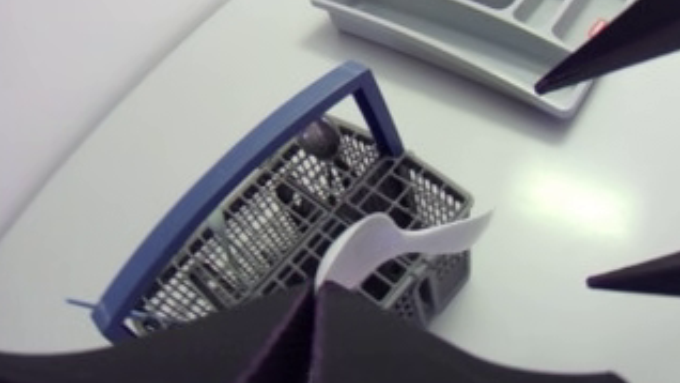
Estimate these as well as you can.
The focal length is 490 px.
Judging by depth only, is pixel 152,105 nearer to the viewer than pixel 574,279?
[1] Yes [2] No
2
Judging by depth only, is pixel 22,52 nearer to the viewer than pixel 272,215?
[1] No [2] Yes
1
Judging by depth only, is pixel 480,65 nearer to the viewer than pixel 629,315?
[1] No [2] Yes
1
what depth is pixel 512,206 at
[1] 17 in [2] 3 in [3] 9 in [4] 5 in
1
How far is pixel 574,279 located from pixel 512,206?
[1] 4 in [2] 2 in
1
